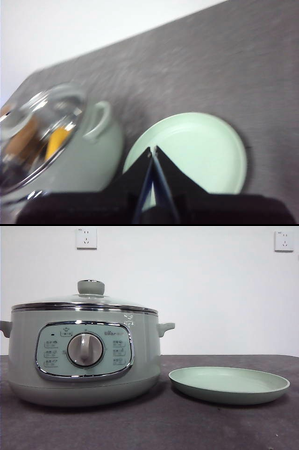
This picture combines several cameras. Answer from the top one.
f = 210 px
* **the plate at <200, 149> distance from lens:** 357mm.
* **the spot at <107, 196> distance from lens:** 57mm.
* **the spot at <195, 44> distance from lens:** 581mm.
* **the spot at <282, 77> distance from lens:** 379mm.
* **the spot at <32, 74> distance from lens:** 1128mm.
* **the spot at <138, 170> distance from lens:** 96mm.
